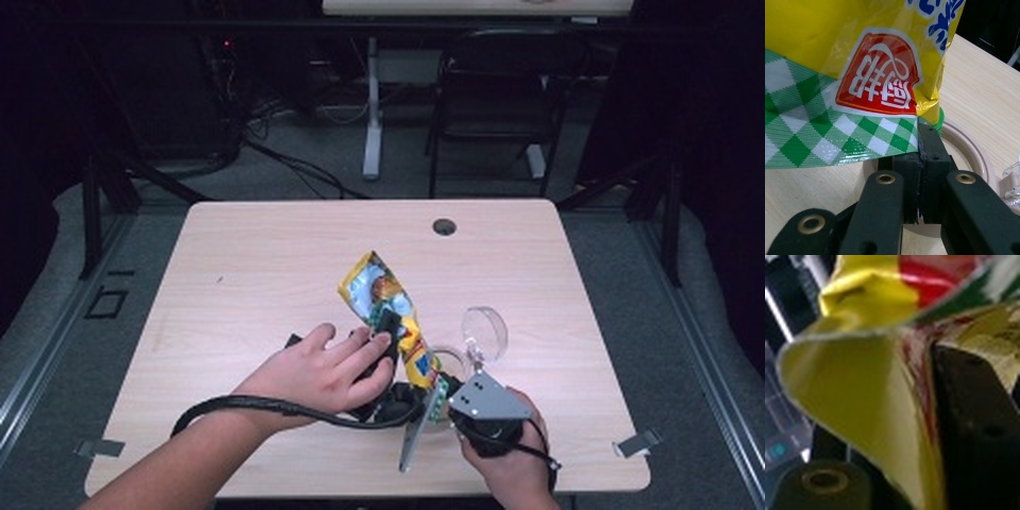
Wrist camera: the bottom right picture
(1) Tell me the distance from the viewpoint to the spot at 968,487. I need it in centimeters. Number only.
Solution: 8.4
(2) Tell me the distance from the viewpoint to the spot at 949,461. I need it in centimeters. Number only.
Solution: 8.9
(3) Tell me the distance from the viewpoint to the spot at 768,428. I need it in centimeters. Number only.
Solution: 186.4
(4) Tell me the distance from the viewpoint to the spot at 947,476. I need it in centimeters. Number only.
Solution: 8.8
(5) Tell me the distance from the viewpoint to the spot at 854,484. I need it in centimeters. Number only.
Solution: 7.6
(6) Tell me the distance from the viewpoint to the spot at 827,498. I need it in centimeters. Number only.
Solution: 7.3
